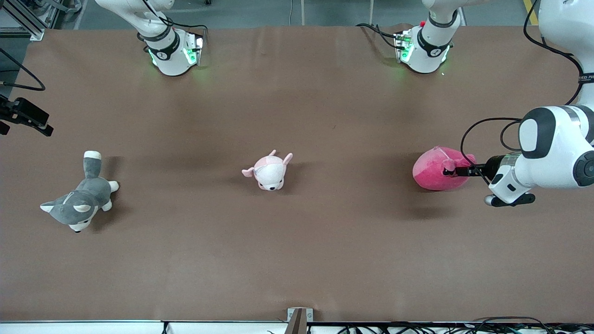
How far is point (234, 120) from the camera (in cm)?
121.6
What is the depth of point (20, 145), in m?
1.182
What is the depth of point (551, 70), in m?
1.279
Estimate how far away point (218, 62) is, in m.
1.308
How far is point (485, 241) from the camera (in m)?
1.038
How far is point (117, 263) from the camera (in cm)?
102.7
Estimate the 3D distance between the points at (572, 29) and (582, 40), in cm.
3.7
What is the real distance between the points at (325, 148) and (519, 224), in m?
0.716
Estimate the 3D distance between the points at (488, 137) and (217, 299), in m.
1.143
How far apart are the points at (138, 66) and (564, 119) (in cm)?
144.2
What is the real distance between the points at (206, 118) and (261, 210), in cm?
43.7
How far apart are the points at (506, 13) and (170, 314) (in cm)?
307.2
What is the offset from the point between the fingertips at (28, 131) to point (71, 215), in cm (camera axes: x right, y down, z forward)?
-12.3, 22.3, 29.0
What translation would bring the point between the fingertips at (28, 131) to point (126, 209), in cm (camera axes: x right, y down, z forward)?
-4.5, 22.7, 45.1
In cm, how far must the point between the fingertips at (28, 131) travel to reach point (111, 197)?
50.7
